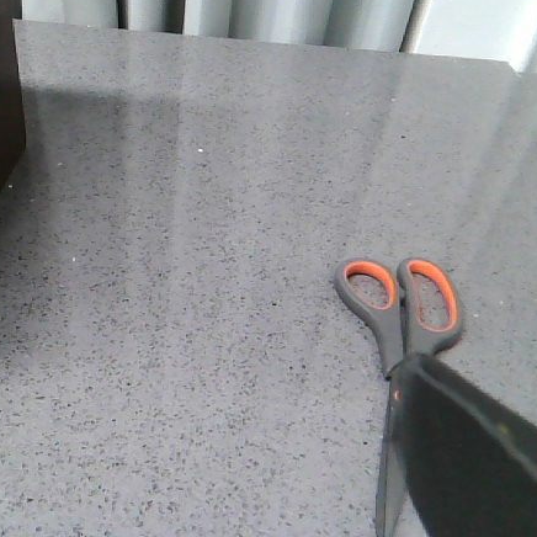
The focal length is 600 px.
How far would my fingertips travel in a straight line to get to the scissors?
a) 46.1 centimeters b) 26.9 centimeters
b

